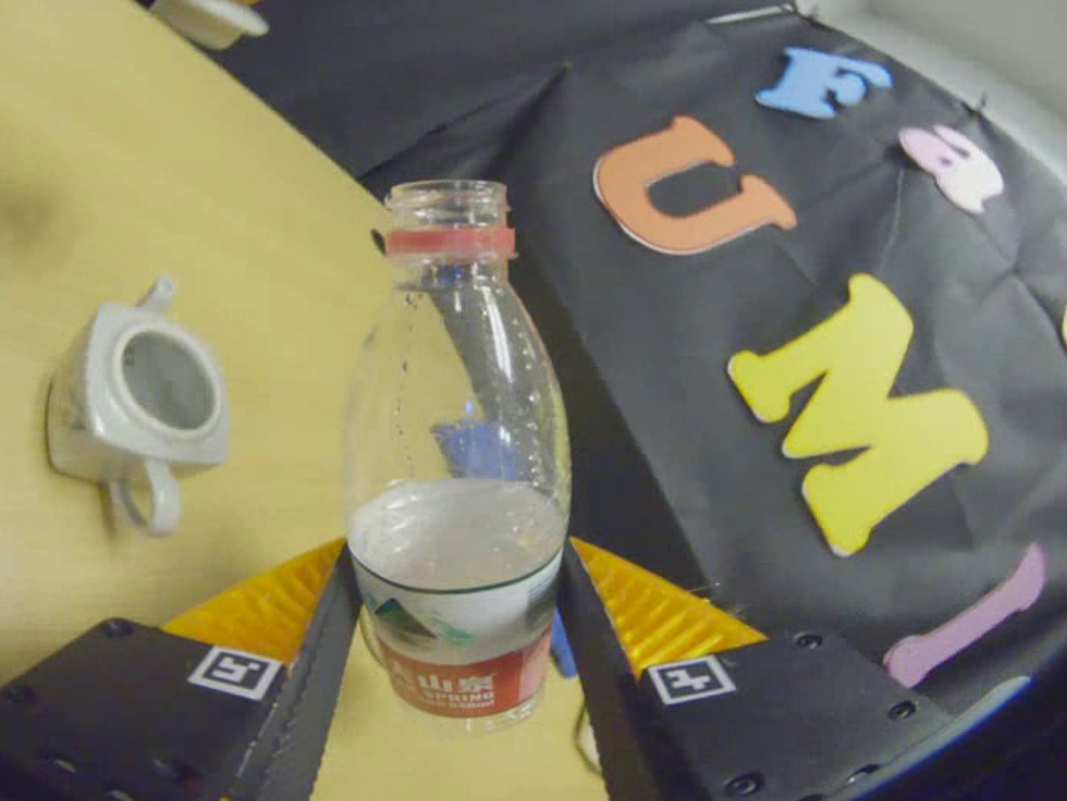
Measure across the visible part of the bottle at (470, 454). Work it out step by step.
True size ~ 5.4 cm
Edge pixels: (345, 454), (567, 454)
Size in the image = 567 - 345 = 222 px
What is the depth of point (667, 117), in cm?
90.4
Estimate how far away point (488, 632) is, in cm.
10.7
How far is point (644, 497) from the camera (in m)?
0.59
